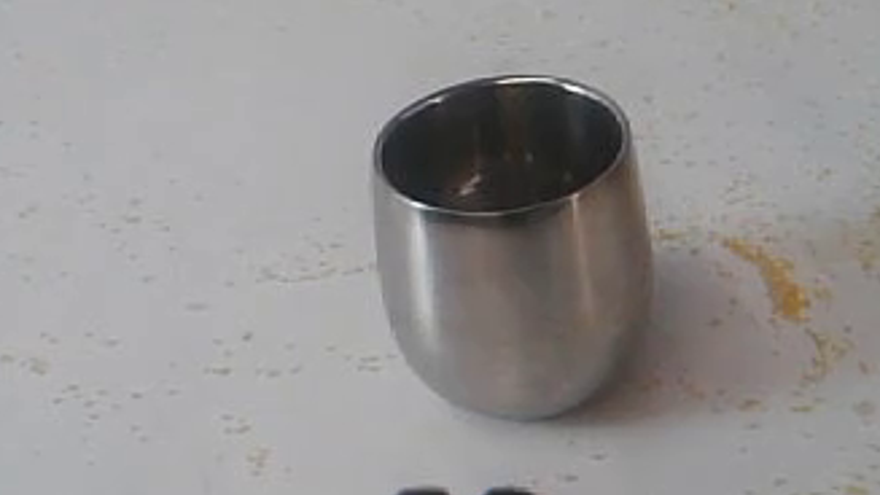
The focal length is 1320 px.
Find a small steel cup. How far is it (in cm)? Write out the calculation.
Position in the image: (507, 184)
Edges: (484, 79), (541, 416)
Span in pixels = √((541 - 484)² + (416 - 79)²) = 342 px
Physical span ≈ 9.1 cm
Distance = focal length × physical span / span in pixels = 1320 × 9.1 / 342 = 35.1 cm
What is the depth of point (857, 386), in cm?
35.1
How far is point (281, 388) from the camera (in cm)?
37.8
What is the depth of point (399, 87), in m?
0.513
